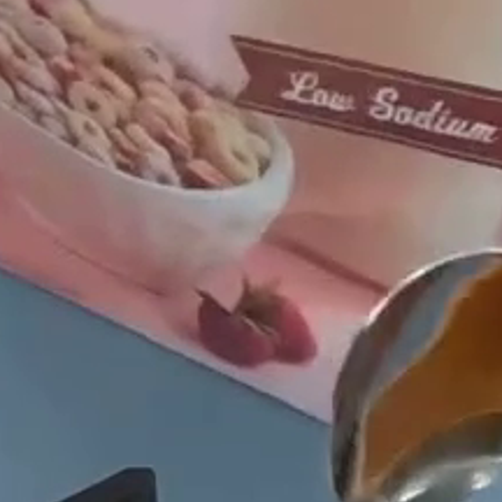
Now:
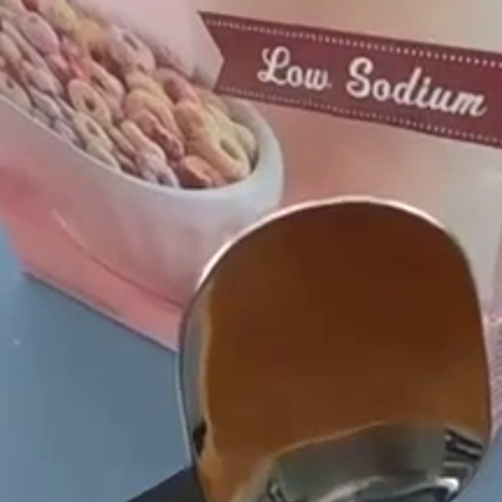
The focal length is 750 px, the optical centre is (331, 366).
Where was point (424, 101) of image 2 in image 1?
[441, 127]
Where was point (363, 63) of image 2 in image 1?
[390, 92]
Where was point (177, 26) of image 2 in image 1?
[205, 45]
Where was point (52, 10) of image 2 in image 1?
[64, 16]
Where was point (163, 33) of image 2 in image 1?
[189, 50]
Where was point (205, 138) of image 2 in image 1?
[216, 144]
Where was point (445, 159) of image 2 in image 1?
[454, 175]
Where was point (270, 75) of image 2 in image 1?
[295, 95]
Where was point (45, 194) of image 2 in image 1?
[15, 183]
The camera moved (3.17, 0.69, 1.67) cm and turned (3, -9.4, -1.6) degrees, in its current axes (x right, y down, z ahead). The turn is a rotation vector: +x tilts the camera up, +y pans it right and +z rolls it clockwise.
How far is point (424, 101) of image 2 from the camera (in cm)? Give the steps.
Same point in image 1: (441, 127)
Lens distortion: small
With the camera's turn undone = (441, 127) rotated by (-3, 9.4, 1.6) degrees = (575, 166)
Parallax in x = 575 − 424 = 151 px
Pixels from centre = 575 − 331 = 244 px
Depth = (focal length × move right − pixels from centre × move ahead) ÷ parallax = (750 × 3.17 − 244 × 1.67) ÷ 151 = (2377.5 − 407.48) ÷ 151 = 1970.02 ÷ 151 = 13.0 cm
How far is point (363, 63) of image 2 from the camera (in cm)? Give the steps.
Same point in image 1: (390, 92)
Lens distortion: small
With the camera's turn undone = (390, 92) rotated by (-3, 9.4, 1.6) degrees = (522, 132)
Parallax in x = 522 − 363 = 159 px
Pixels from centre = 522 − 331 = 191 px
Depth = (focal length × move right − pixels from centre × move ahead) ÷ parallax = (750 × 3.17 − 191 × 1.67) ÷ 159 = (2377.5 − 318.97) ÷ 159 = 2058.53 ÷ 159 = 12.9 cm
